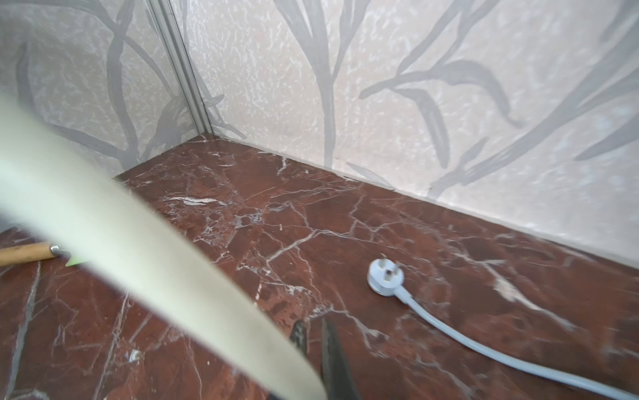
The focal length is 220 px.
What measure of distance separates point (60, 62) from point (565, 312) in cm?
79.6

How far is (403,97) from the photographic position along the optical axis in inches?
13.16

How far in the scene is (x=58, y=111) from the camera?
1.343ft

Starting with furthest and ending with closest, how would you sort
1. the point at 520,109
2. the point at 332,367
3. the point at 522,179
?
the point at 522,179 → the point at 520,109 → the point at 332,367

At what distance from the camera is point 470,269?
26.8cm

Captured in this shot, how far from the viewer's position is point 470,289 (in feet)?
0.822

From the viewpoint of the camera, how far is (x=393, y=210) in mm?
346

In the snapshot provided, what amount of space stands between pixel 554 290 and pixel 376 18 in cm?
36.9

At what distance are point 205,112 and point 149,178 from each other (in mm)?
238

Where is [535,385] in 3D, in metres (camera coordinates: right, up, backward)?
(0.188, -0.144, -0.187)

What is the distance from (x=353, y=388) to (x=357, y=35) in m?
0.381

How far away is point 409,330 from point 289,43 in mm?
429

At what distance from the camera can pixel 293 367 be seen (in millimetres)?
68

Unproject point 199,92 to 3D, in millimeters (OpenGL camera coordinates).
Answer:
(-290, 261, -577)

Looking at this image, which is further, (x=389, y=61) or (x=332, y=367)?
(x=389, y=61)

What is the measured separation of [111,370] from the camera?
21.4 cm

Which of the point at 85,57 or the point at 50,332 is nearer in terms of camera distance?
the point at 50,332

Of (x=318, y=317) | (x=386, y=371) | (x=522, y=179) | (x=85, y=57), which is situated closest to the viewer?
(x=386, y=371)

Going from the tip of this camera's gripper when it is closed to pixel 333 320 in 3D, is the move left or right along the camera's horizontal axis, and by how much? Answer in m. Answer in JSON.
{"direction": "right", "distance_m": 0.022}

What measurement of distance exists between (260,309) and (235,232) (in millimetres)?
123

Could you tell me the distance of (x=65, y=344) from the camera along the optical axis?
0.234 m

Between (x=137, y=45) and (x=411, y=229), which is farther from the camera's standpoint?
(x=137, y=45)

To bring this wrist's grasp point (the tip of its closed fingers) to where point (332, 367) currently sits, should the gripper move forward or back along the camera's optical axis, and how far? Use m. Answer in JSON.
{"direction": "back", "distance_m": 0.027}

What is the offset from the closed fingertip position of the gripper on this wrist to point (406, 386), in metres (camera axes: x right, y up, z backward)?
(0.081, -0.097, -0.097)

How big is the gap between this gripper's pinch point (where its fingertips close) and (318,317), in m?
0.157

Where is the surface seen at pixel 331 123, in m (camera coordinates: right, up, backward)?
(0.036, 0.137, -0.423)

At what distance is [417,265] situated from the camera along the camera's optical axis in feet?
0.906
